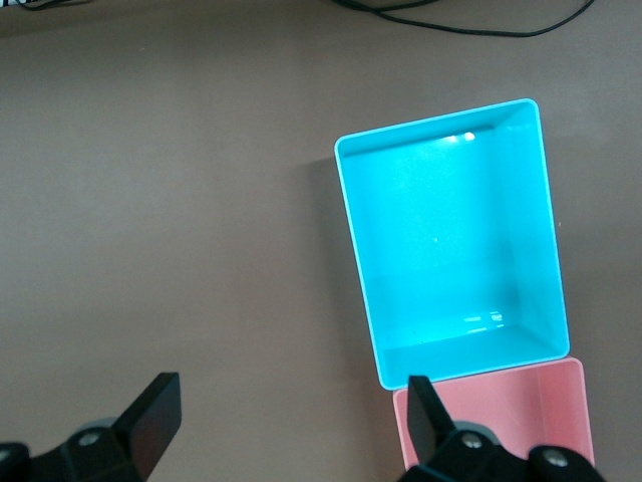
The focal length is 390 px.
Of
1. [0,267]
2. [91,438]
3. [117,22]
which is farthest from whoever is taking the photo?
[0,267]

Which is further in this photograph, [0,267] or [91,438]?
[0,267]

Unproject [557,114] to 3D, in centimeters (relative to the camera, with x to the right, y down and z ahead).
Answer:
(32.5, -17.7, 53.5)

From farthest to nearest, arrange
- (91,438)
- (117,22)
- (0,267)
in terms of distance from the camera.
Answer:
(0,267), (117,22), (91,438)

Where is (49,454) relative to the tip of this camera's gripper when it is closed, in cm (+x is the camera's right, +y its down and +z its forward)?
(-6.5, -0.1, -5.7)

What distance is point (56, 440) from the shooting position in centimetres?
59.9

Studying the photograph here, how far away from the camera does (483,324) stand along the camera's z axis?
57.5cm

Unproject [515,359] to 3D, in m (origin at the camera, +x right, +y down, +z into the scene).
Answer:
(0.242, 0.148, 0.487)

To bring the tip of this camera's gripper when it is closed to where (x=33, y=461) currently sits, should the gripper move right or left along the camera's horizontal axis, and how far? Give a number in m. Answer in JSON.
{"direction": "left", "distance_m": 0.068}

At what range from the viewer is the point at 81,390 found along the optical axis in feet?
1.94

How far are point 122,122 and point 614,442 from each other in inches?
34.28

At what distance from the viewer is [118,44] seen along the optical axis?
1.750ft

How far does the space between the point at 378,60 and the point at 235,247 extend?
0.33 m

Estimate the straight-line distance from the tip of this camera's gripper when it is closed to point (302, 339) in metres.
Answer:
0.42

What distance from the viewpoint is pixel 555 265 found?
1.529 ft

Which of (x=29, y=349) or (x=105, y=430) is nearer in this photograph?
(x=105, y=430)

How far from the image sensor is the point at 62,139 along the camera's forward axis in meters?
0.55

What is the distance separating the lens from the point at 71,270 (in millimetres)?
571

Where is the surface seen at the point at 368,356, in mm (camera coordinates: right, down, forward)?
(67, 171, 579)

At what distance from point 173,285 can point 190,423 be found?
0.22 metres

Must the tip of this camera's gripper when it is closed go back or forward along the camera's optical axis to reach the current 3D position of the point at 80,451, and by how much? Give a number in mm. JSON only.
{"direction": "back", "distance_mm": 63}

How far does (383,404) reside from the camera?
58.7 cm

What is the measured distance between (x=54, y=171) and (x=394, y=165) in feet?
1.60

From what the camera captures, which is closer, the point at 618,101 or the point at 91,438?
the point at 91,438

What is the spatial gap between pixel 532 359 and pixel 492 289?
118 millimetres

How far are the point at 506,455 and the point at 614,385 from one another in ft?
2.07

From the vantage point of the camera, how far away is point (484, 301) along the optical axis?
1.872 feet
